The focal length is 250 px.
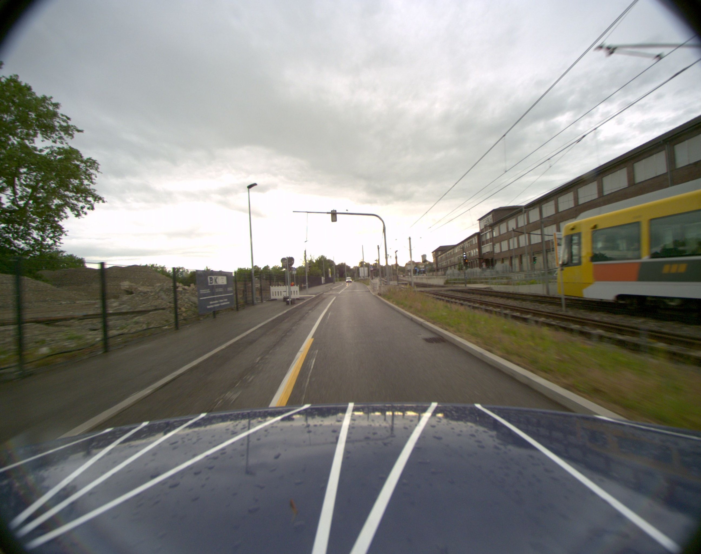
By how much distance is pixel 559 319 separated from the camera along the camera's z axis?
8660 mm

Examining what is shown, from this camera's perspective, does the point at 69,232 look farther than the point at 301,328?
Yes

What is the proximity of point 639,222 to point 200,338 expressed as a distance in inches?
539

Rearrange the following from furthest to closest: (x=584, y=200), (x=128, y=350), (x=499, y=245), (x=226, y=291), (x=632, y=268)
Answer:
(x=499, y=245) > (x=584, y=200) > (x=226, y=291) > (x=632, y=268) > (x=128, y=350)

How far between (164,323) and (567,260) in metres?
16.4

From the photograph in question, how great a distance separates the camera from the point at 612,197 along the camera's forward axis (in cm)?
3379

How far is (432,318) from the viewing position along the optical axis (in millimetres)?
8544

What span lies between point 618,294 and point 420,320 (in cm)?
644

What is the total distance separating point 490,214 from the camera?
232 ft

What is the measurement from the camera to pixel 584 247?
30.2 feet

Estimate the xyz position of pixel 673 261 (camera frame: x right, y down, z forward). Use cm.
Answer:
(936, -54, 718)

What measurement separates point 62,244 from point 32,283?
37.6 ft

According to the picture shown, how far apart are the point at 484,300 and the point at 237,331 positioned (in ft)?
47.7

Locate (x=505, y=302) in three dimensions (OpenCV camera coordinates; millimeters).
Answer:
(9143, 1356, 14672)

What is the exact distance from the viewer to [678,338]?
6263 millimetres

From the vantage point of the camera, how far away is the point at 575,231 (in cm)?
957

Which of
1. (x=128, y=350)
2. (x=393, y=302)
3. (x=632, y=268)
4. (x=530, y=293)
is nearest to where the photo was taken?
(x=128, y=350)

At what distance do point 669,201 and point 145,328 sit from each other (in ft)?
54.9

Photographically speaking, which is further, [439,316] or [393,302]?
[393,302]

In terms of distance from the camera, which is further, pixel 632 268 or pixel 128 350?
pixel 632 268

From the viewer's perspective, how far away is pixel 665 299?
22.6 feet

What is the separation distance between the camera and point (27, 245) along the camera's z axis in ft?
76.6

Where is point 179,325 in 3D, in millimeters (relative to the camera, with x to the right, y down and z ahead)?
(-6168, 1627, 8806)
